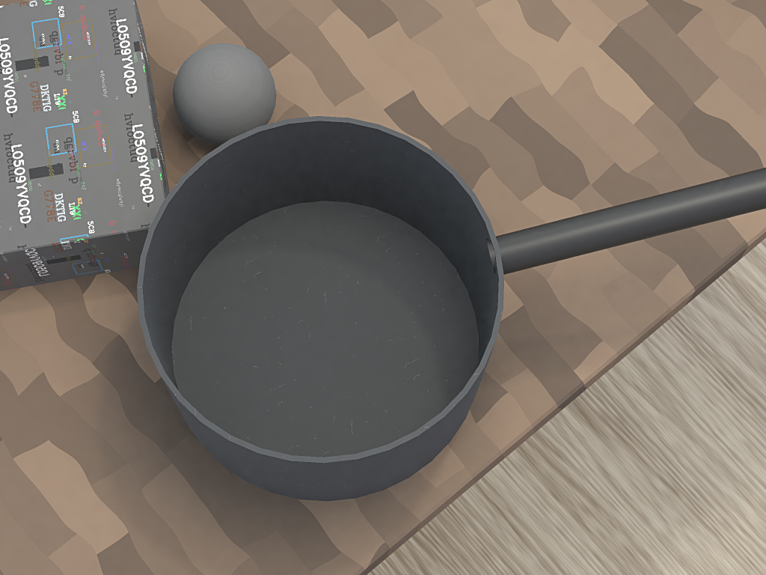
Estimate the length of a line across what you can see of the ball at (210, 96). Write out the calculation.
Actual size: about 6.3 cm
Opposite edges: (177, 112), (269, 70)
Apparent size = sqrt((269 - 177)^2 + (112 - 70)^2) = 101 px
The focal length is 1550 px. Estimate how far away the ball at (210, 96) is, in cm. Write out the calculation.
Distance = focal length * actual size / apparent size = 1550 * 6.3 / 101 = 96.7 cm
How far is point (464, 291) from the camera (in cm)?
96.1
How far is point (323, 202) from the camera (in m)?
0.979
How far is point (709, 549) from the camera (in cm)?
168.4
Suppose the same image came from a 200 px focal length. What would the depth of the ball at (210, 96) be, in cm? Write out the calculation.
Distance = focal length * actual size / apparent size = 200 * 6.3 / 101 = 12.5 cm
